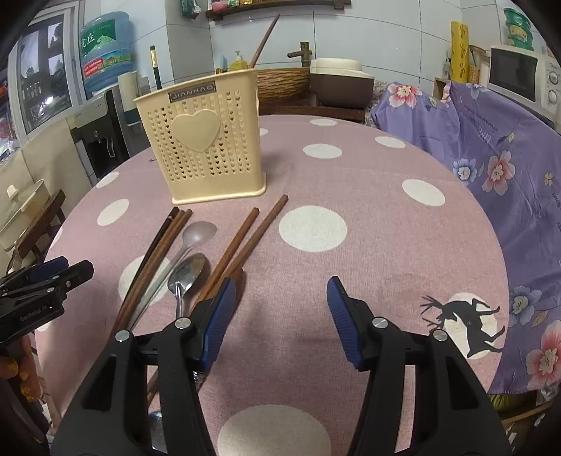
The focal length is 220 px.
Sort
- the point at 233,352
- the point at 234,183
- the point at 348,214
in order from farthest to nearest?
the point at 234,183 > the point at 348,214 > the point at 233,352

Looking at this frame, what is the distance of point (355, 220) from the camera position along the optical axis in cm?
22.7

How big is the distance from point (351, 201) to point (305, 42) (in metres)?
1.02

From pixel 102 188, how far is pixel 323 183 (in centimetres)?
46.3

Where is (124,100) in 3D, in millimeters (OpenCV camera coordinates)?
(-630, -505, 583)

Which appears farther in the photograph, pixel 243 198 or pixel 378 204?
pixel 243 198

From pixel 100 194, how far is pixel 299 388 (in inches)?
19.38

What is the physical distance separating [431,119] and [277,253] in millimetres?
759

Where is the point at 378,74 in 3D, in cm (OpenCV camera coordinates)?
(52.8, -81.9, 86.1)

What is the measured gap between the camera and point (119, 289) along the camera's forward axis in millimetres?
172

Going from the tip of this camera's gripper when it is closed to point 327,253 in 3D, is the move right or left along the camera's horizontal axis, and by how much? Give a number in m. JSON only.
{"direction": "right", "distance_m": 0.042}

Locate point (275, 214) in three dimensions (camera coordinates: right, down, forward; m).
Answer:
(-0.006, -0.013, 0.240)

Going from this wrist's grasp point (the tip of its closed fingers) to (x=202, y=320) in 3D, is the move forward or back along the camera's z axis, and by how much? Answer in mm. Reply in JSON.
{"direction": "back", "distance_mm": 50}

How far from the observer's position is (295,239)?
0.21 metres

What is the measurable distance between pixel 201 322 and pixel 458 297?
208mm

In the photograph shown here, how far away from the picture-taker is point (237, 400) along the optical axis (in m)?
0.11

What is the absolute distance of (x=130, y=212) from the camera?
273 mm

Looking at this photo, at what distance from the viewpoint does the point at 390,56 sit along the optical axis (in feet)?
2.51

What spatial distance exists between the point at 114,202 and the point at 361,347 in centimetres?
41.3

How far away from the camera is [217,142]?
0.22 m

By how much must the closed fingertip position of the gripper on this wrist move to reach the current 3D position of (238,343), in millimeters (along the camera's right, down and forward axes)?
(-32, 49, 9)

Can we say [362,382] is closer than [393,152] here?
Yes

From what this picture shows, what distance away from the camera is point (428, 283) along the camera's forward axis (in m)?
0.16

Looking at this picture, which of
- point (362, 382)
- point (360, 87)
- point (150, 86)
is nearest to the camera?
point (362, 382)

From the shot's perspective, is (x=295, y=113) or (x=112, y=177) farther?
(x=295, y=113)

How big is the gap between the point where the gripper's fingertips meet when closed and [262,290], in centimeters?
4.9

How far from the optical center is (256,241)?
211 mm
